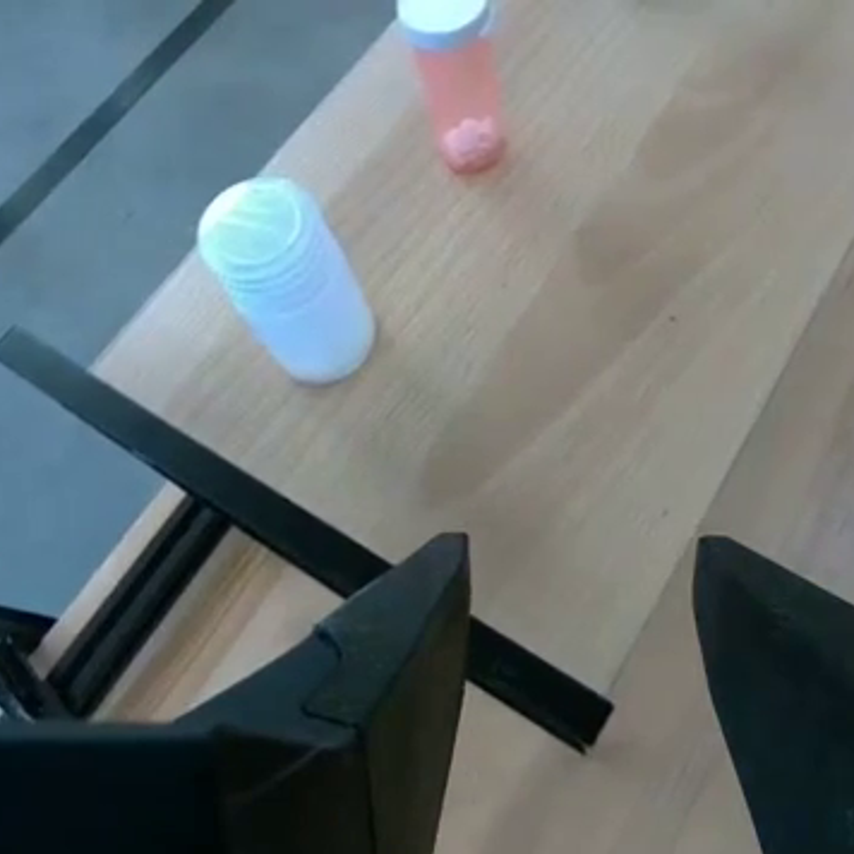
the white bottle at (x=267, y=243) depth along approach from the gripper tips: 0.11 m
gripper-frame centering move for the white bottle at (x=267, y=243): left by 0.08 m, then up by 0.03 m
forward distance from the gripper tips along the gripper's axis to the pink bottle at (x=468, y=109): 0.18 m
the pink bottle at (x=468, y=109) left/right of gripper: left
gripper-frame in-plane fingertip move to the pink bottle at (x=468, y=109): left by 0.03 m, then up by 0.07 m
